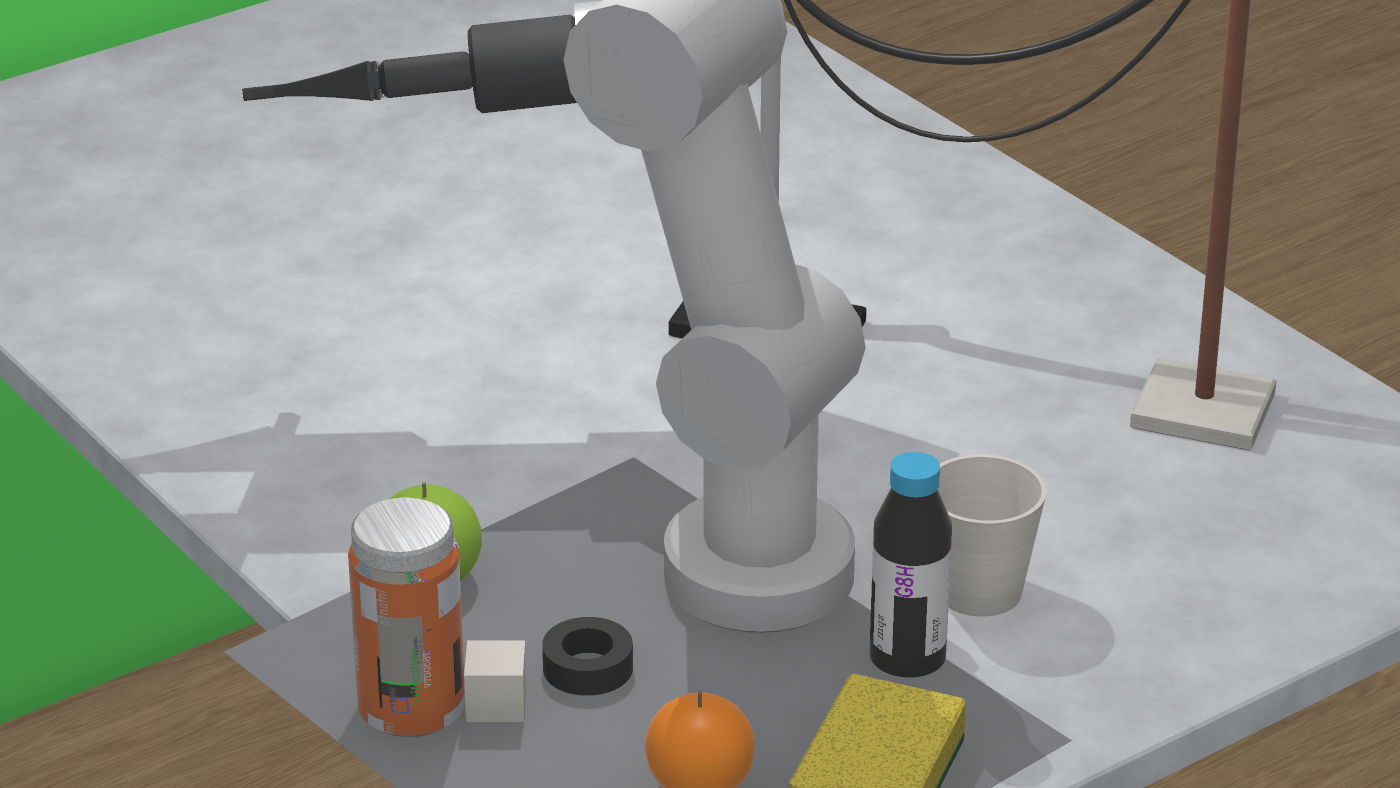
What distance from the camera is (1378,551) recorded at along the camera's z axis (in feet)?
7.638

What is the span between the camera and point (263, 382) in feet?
8.201

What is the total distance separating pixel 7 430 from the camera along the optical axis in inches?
119.69

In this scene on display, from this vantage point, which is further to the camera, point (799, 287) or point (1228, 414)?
point (1228, 414)

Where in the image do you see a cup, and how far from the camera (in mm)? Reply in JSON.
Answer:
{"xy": [990, 530], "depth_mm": 2218}

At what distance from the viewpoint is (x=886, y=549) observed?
2.169 meters

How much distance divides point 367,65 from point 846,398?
0.430 meters

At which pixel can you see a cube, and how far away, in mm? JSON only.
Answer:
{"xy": [495, 681], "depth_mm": 2158}

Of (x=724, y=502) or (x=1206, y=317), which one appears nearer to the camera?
(x=724, y=502)

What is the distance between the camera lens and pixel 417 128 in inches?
110.79

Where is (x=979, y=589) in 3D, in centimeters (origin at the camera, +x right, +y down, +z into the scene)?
(17.6, 12.3, 225.2)

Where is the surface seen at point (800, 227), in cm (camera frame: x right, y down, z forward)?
(7.5, -12.5, 268.3)

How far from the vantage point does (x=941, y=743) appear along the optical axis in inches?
83.00

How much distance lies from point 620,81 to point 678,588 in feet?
1.152

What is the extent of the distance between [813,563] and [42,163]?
32.41 inches

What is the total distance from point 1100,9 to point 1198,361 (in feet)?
6.528

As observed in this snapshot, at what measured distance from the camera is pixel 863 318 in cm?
255.8

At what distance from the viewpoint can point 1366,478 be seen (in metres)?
2.400

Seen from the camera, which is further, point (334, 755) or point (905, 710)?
point (334, 755)
